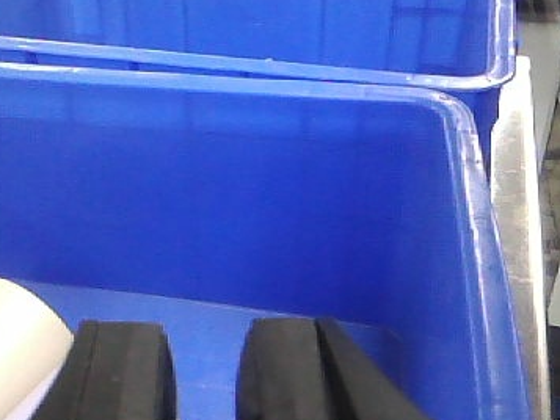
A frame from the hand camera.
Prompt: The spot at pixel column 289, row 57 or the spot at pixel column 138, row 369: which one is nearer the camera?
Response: the spot at pixel column 138, row 369

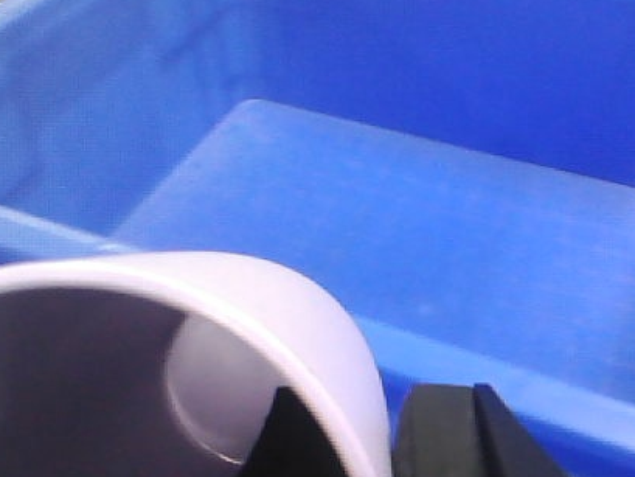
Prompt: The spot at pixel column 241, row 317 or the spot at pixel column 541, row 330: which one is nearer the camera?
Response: the spot at pixel column 241, row 317

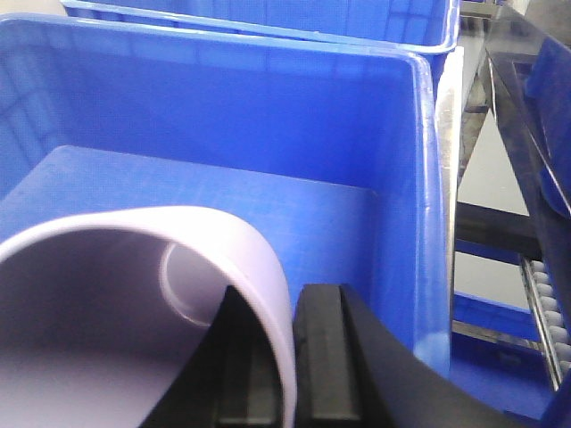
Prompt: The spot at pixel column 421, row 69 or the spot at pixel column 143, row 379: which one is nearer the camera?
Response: the spot at pixel column 143, row 379

